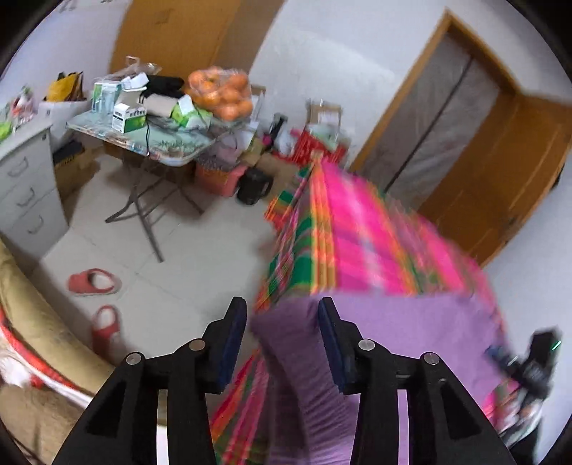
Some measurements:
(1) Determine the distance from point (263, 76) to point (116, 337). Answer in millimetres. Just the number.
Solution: 1685
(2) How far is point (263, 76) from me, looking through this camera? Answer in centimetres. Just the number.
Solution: 119.0
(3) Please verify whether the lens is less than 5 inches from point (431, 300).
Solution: No.
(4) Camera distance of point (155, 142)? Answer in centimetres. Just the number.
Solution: 48.0
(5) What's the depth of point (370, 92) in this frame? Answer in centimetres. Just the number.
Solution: 112.0
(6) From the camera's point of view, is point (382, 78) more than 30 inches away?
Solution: Yes.
